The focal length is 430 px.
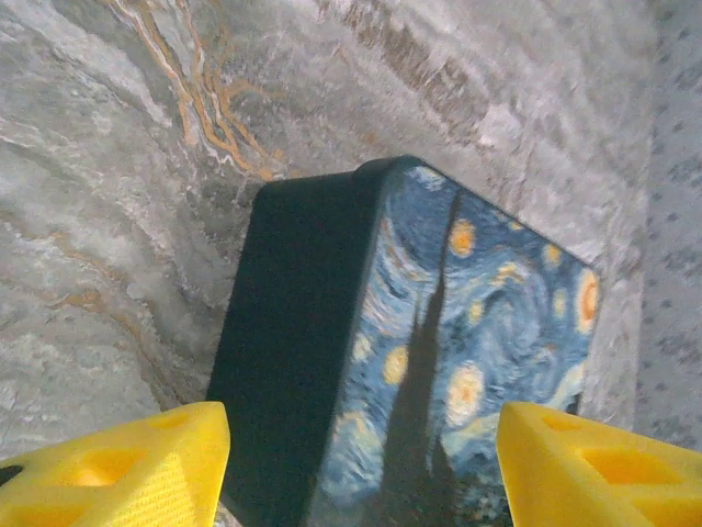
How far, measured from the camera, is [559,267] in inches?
7.55

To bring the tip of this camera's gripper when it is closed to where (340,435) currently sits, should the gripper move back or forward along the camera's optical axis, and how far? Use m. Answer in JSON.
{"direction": "forward", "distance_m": 0.020}

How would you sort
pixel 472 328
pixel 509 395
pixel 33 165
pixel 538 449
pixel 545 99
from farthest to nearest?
pixel 545 99, pixel 509 395, pixel 472 328, pixel 33 165, pixel 538 449

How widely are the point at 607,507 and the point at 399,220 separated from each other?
0.082m

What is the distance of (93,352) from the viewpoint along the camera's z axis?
0.453ft

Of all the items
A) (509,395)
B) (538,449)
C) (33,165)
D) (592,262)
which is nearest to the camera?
(538,449)

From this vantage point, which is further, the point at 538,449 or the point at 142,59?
the point at 142,59

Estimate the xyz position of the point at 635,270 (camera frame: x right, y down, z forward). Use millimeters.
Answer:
(346, 8, 513)

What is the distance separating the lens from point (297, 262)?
0.453ft

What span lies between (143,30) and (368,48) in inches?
4.19

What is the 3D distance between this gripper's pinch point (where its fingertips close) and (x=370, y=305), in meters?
0.033

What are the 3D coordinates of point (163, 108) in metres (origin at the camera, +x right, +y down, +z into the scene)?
(-0.064, -0.054, 0.147)

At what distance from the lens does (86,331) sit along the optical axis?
0.136 meters

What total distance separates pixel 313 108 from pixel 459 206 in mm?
89

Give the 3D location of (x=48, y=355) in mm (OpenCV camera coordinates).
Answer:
(-92, 28, 130)

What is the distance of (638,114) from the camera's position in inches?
19.01

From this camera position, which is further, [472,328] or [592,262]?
[592,262]

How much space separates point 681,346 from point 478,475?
1.718 feet

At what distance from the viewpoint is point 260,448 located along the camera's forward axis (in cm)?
12.9

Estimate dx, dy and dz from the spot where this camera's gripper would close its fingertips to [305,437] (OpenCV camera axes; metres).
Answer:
(-0.014, 0.012, 0.023)

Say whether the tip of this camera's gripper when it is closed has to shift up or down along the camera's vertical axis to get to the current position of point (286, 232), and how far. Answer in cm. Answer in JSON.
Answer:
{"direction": "up", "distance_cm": 4.5}

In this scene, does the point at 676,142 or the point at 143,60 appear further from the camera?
the point at 676,142

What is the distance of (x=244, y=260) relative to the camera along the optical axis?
16.7 centimetres

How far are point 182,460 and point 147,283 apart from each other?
3.57 inches

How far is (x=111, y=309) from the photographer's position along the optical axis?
141mm

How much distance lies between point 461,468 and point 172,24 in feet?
0.609

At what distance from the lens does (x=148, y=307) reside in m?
0.149
